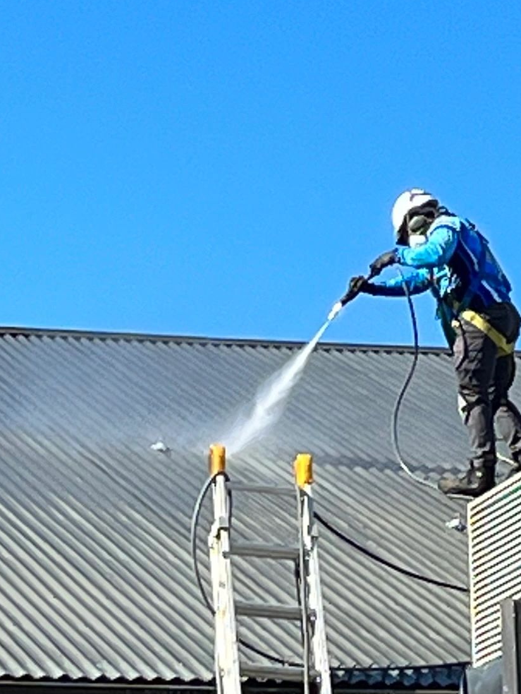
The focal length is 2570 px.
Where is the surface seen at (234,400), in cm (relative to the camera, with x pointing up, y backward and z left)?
(-38, -1821, 18)

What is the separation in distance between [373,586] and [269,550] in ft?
13.1

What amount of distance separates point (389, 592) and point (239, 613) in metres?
4.17

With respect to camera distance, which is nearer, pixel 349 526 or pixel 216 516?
pixel 216 516

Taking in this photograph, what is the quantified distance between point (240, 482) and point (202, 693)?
2019 mm

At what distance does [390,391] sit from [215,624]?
24.0ft

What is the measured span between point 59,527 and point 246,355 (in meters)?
4.37

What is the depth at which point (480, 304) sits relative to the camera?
45.2 feet

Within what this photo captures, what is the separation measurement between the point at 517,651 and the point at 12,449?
8883 millimetres

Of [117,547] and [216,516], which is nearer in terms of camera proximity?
[216,516]

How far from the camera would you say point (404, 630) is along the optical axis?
14.5 meters

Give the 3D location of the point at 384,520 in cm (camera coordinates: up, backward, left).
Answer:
(-109, -1617, -78)

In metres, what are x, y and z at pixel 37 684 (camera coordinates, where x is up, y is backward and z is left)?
(-1.76, -13.36, 1.16)

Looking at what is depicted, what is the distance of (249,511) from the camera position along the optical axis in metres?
15.6

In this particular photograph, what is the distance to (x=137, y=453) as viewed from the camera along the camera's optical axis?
16.8 m

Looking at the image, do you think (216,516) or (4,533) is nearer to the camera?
(216,516)

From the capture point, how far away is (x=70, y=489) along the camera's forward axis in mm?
16079

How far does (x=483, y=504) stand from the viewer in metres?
11.0

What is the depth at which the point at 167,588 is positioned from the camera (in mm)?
14743

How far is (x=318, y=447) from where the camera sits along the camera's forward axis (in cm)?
1729

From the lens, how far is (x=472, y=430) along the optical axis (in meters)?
13.8
